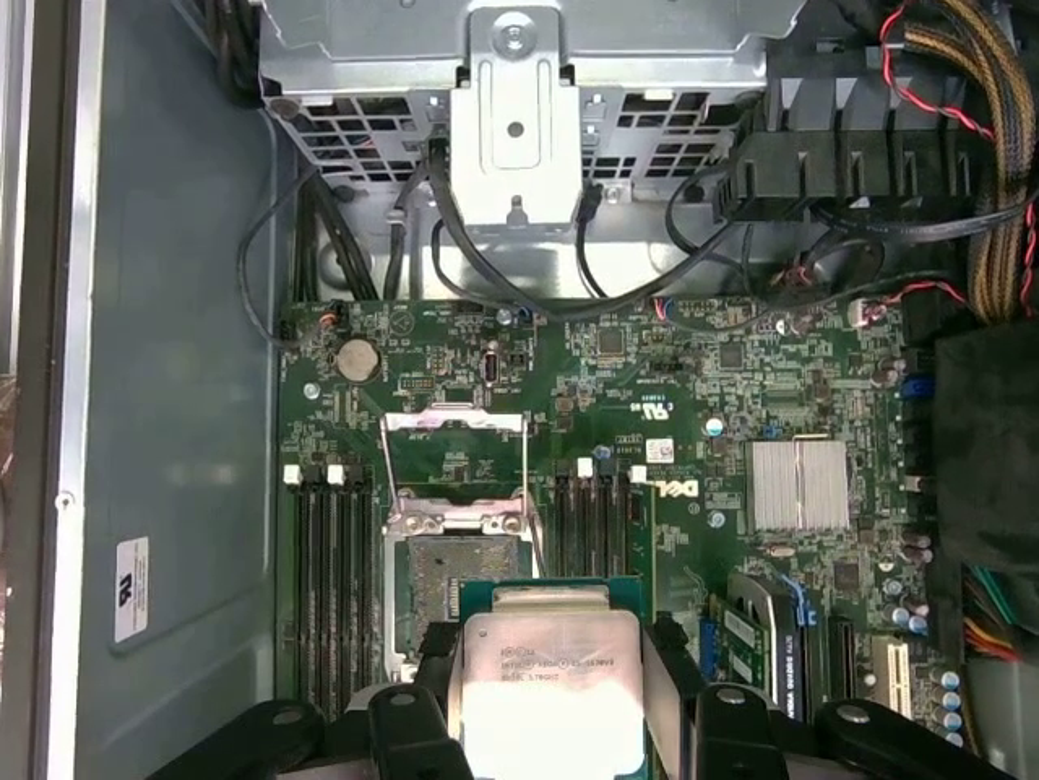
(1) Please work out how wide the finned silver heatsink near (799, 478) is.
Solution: around 1.8 inches
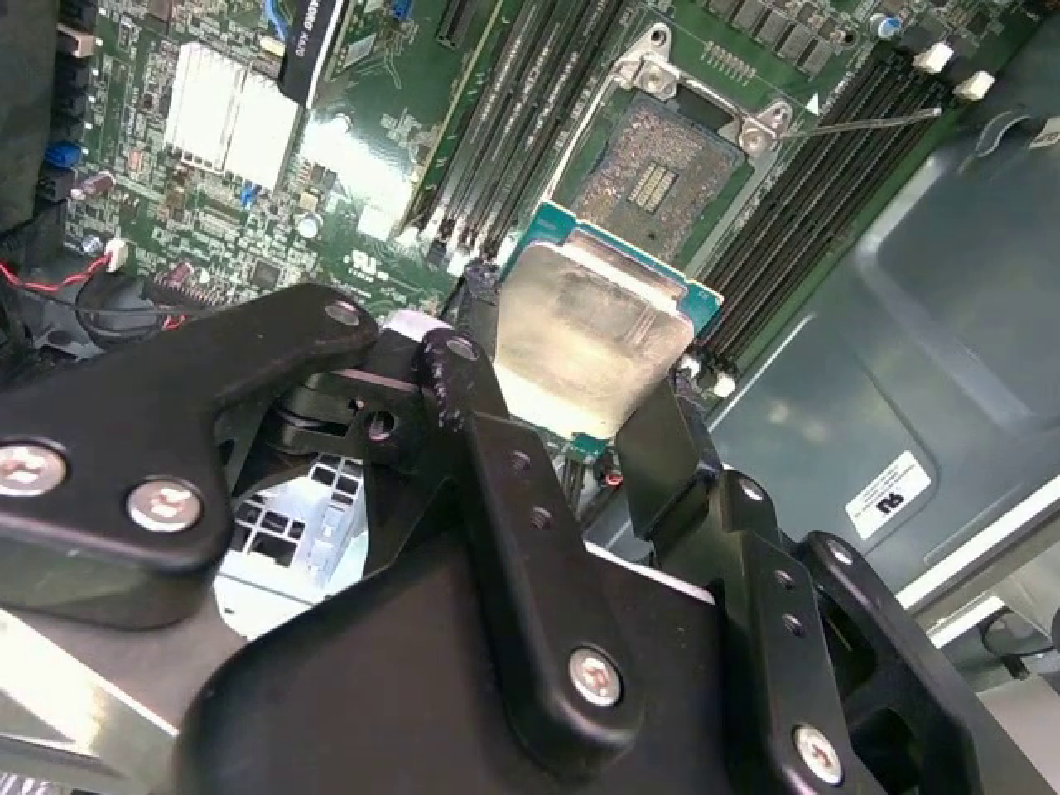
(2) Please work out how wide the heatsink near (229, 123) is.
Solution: around 1.7 inches
